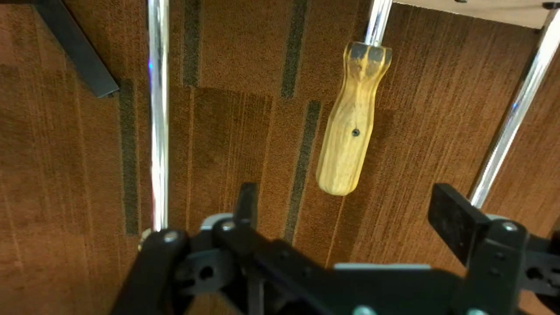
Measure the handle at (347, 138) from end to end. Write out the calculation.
Actual size ≈ 11.4 cm
Endpoints: (334, 195), (370, 46)
Size in the image = √((370 - 334)² + (195 - 46)²) = 153 px
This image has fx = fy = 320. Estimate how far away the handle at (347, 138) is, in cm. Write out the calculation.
Distance from the camera = focal length · actual size / size in the image = 320 · 11.4 / 153 = 23.8 cm
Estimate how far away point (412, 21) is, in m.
1.050
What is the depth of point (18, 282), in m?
1.250
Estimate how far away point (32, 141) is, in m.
1.033
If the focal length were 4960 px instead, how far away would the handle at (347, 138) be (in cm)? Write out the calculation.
Distance from the camera = focal length · actual size / size in the image = 4960 · 11.4 / 153 = 369.6 cm
